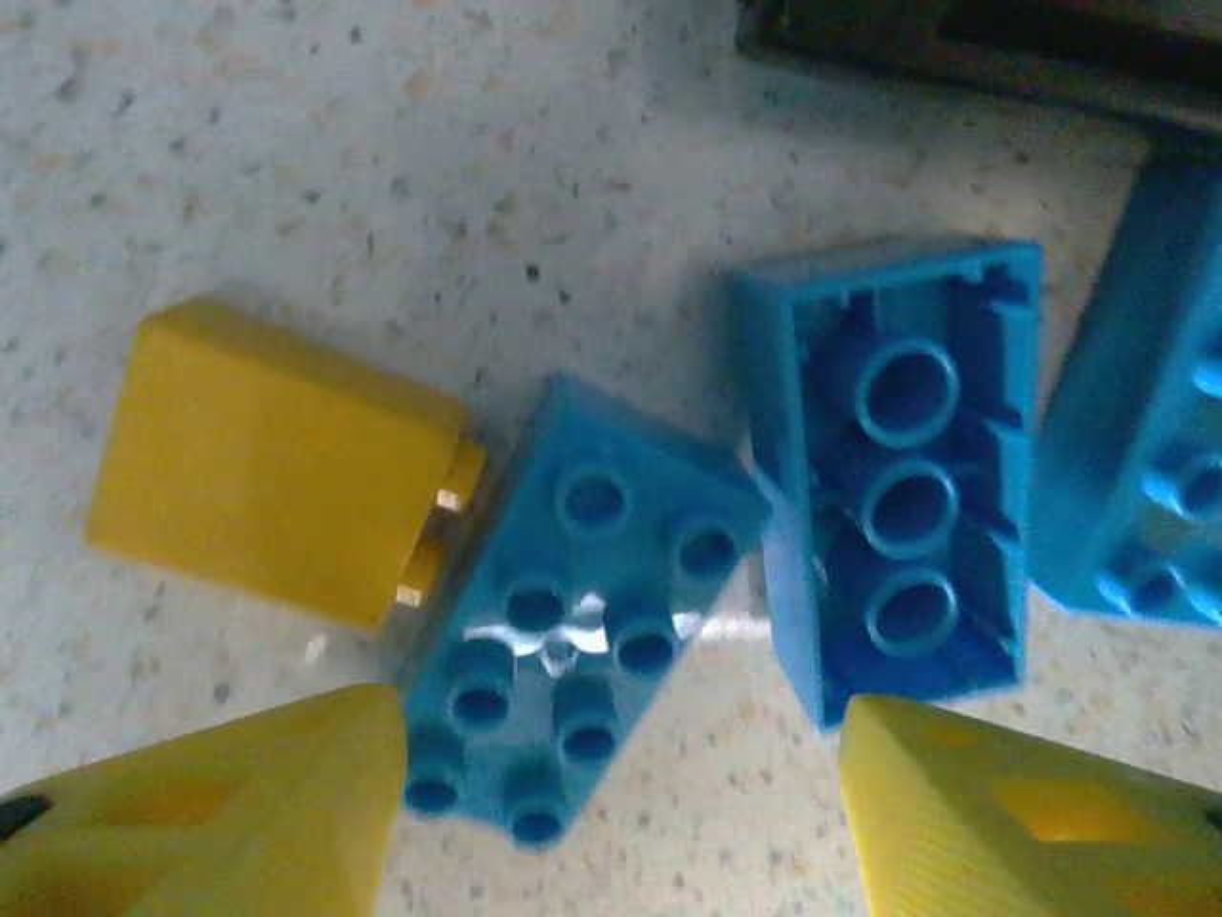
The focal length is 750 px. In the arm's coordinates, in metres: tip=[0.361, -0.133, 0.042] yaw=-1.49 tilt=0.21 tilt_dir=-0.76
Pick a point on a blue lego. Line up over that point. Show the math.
Blue lego: at (621, 520)
Spot straight below the gripper: (611, 689)
Offset right in the image ≈ 0.001 m
Offset up in the image ≈ 0.026 m
Image right, in the arm's axes = (cos(yaw), sin(yaw)) = (cos(-1.49), sin(-1.49)) = (0.081, -0.997)
Image up, in the arm's axes = (-sin(yaw), cos(yaw)) = (0.997, 0.081)
Move = offset right × image right + offset up × image up = 0.001 × (0.081, -0.997) + 0.026 × (0.997, 0.081) = (0.026, 0.001) m
Goal = tip + move = (0.361, -0.133) + (0.026, 0.001) = (0.387, -0.132) m
Length of the move = √(0.026² + 0.001²) = 0.026 m
Lined up before moving (within 0.02 m)? 0.026 ≥ 0.02, so no
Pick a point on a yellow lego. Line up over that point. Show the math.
Yellow lego: at (281, 469)
Spot straight below the gripper: (611, 689)
Offset right in the image ≈ -0.040 m
Offset up in the image ≈ 0.032 m
Image right, in the arm's axes = (cos(yaw), sin(yaw)) = (cos(-1.49), sin(-1.49)) = (0.081, -0.997)
Image up, in the arm's axes = (-sin(yaw), cos(yaw)) = (0.997, 0.081)
Move = offset right × image right + offset up × image up = -0.040 × (0.081, -0.997) + 0.032 × (0.997, 0.081) = (0.029, 0.042) m
Goal = tip + move = (0.361, -0.133) + (0.029, 0.042) = (0.390, -0.091) m
Length of the move = √(0.029² + 0.042²) = 0.051 m
Lined up before moving (within 0.02 m)? 0.051 ≥ 0.02, so no
